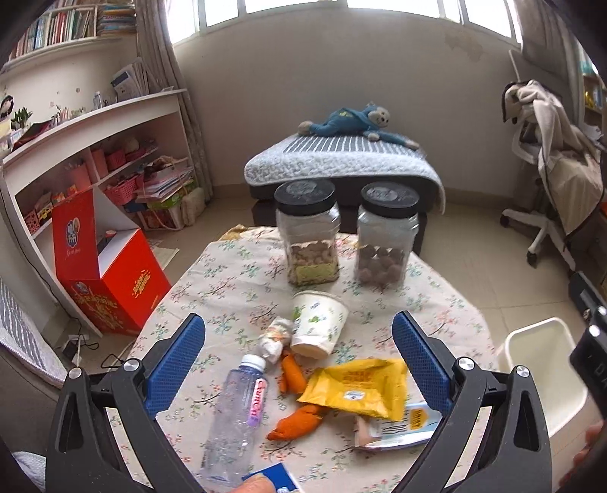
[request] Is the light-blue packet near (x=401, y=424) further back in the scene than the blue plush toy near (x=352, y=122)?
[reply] no
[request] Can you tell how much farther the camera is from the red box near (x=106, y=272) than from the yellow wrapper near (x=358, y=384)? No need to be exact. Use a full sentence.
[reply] From the viewpoint, the red box near (x=106, y=272) is farther than the yellow wrapper near (x=358, y=384) by approximately 24 cm.
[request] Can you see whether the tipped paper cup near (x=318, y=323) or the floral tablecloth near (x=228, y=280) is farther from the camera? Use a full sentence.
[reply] Out of the tipped paper cup near (x=318, y=323) and the floral tablecloth near (x=228, y=280), the one further from the camera is the floral tablecloth.
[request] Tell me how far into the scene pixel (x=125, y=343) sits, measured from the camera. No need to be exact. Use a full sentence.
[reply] From where the picture was taken, pixel (x=125, y=343) is about 60 cm away.
